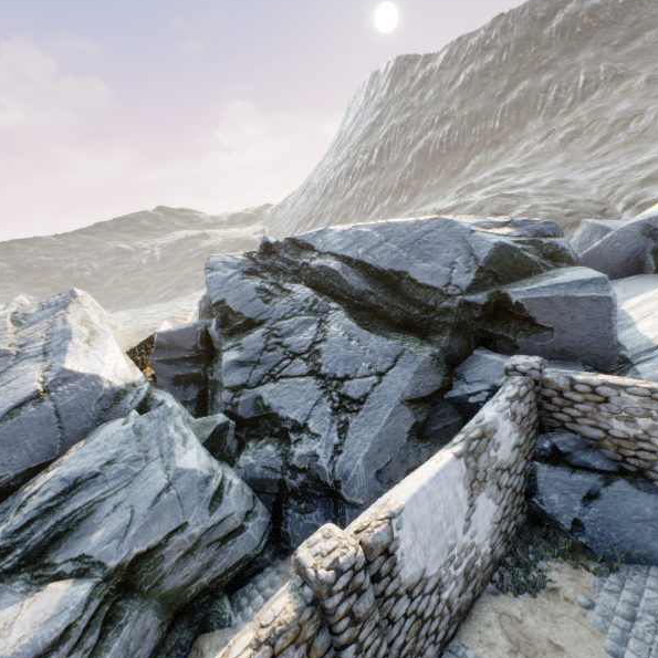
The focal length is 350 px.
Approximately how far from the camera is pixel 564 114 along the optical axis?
56260mm

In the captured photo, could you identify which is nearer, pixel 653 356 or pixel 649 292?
pixel 653 356

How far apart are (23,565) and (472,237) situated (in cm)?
1409

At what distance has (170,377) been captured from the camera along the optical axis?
50.0ft

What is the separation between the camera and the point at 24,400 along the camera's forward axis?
10.1 metres

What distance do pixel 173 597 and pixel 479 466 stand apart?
6408 millimetres

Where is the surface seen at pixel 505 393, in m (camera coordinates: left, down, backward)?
(-3.72, 1.34, -7.41)

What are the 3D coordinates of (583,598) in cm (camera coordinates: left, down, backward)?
(-442, 467, -620)

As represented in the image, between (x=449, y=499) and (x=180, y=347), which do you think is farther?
(x=180, y=347)

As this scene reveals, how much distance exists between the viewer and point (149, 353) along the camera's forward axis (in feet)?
52.6

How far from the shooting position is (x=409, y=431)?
8512 mm

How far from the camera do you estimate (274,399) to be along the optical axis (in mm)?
9524

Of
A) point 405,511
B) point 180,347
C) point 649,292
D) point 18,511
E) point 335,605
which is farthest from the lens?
point 180,347

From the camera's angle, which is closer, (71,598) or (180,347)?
(71,598)

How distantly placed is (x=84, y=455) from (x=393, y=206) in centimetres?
7049

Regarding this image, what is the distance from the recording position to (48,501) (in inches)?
313

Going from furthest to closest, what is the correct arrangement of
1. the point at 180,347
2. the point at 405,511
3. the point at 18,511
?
the point at 180,347 > the point at 18,511 > the point at 405,511

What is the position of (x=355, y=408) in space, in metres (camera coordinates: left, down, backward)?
(-0.65, 1.93, -8.66)

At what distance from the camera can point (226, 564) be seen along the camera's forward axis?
7.73 m

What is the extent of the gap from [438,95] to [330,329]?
8846 centimetres

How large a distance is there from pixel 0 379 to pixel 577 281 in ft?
56.9

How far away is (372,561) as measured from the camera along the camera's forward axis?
187 inches

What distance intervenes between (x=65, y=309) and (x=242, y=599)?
42.2ft
